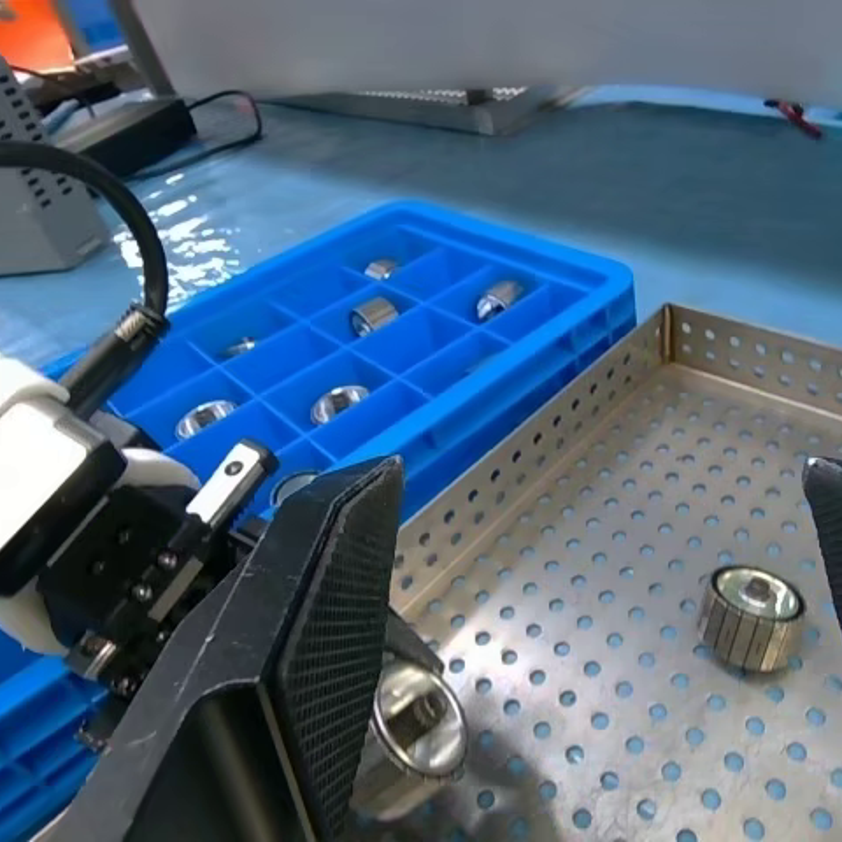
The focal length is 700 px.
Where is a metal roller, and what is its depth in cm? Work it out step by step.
Location: (751, 614)
Edge pixels: (702, 607), (801, 631)
Span in pixels = sqrt((801 - 702)**2 + (631 - 607)**2) = 102 px
Physical span ~ 3.4 cm
Depth = focal length * physical span / span in pixels = 700 * 3.4 / 102 = 23.3 cm
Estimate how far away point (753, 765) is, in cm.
21.8
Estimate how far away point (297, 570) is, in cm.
6.9
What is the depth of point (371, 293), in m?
0.43
